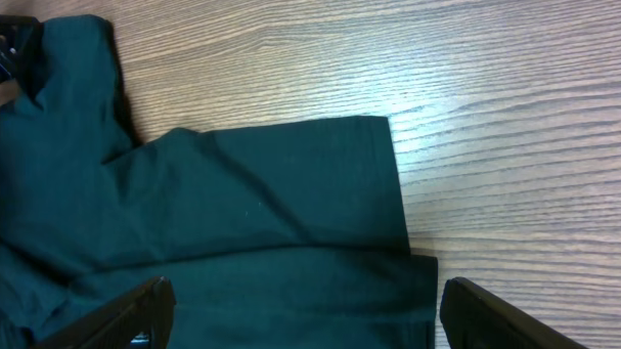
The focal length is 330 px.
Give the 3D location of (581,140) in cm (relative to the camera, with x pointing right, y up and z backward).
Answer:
(22.6, 2.8, -27.6)

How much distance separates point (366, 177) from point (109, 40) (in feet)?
1.120

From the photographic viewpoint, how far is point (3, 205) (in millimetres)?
411

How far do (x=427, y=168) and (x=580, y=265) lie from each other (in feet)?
0.481

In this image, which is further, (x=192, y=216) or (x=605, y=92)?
(x=192, y=216)

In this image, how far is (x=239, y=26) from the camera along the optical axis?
351 mm

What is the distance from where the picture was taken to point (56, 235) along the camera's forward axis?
39.6 cm

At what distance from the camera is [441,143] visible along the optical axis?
0.994 feet

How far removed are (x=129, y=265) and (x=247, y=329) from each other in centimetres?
15.6

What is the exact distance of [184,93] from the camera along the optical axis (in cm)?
36.9

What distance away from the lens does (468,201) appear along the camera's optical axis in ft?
0.978

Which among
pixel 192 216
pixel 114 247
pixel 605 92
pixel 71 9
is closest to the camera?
pixel 605 92

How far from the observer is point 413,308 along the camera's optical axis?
29.2 cm

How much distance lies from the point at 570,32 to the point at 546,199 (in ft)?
0.463

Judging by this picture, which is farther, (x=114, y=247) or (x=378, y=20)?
(x=114, y=247)

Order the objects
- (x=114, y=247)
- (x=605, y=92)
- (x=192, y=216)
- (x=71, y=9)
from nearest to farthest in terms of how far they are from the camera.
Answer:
(x=605, y=92)
(x=192, y=216)
(x=114, y=247)
(x=71, y=9)

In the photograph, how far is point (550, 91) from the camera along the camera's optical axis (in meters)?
0.281

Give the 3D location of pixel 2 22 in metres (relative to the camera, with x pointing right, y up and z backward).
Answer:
(-0.333, 0.165, -0.352)

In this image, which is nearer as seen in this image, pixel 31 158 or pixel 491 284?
pixel 491 284

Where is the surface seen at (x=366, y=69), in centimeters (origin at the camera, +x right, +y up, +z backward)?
(5.4, 10.1, -31.9)

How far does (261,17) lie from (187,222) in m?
0.230

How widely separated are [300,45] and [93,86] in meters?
0.244

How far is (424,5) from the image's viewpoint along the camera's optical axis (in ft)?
1.000
